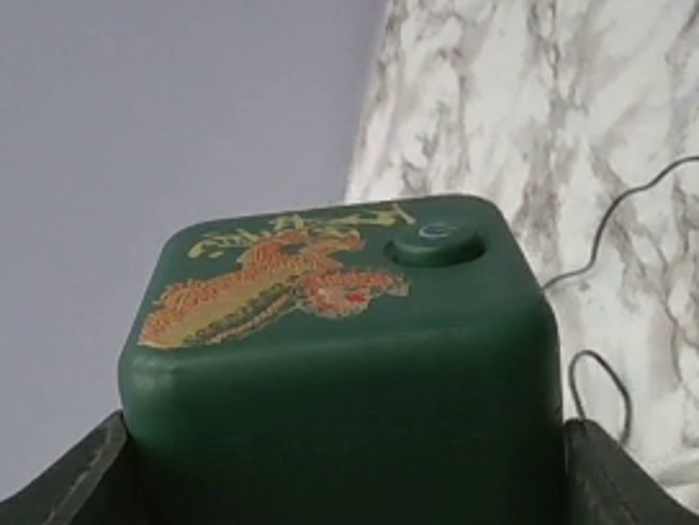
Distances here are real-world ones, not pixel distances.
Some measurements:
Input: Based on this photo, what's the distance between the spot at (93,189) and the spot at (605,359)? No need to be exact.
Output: Approx. 40 centimetres
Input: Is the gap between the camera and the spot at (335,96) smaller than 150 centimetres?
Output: Yep
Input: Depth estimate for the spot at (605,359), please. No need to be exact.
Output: Approx. 58 centimetres
